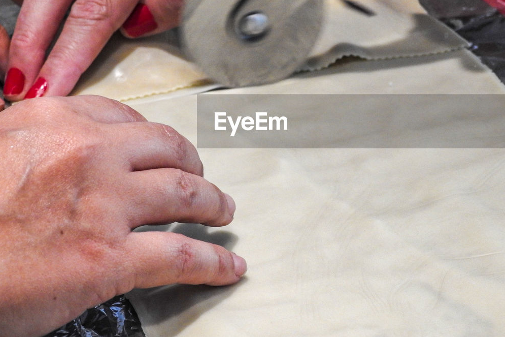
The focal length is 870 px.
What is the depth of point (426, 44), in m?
0.399
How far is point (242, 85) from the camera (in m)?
0.370
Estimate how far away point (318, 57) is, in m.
0.388
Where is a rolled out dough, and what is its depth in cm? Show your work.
Pixel: (333, 43)
Edges: (79, 82), (449, 30)
Span in the image = sqrt((449 - 79)^2 + (82 - 30)^2) = 374 px
True span ≈ 17.0 cm
Depth = focal length * true span / span in the image = 870 * 17.0 / 374 = 39.5 cm
